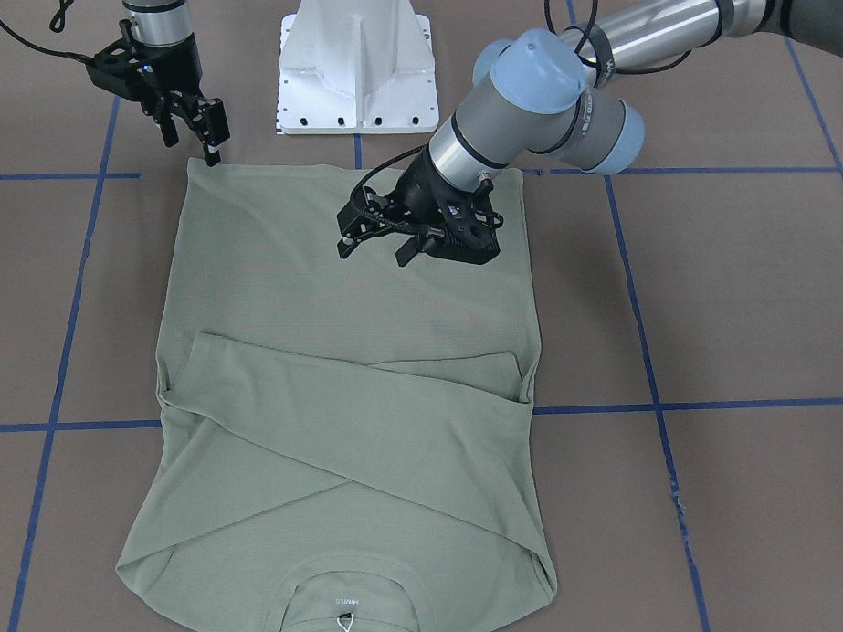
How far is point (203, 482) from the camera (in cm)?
78.4
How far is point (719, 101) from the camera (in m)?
1.11
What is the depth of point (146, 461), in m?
0.80
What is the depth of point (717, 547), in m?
0.78
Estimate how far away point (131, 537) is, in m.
0.75
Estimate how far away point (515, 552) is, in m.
0.76
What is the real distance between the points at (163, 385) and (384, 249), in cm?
36.2
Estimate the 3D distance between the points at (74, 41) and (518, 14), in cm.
79.1
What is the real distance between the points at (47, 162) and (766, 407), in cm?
111.9
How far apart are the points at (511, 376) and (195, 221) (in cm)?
51.6
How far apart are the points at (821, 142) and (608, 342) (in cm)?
56.9
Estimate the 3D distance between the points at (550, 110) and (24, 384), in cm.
73.9
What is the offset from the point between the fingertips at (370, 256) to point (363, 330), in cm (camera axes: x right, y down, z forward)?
-1.5, 9.1, 10.4
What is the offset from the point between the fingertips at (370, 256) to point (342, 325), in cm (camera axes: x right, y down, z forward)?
-4.5, 8.5, 10.3
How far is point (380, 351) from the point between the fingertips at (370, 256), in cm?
15.3
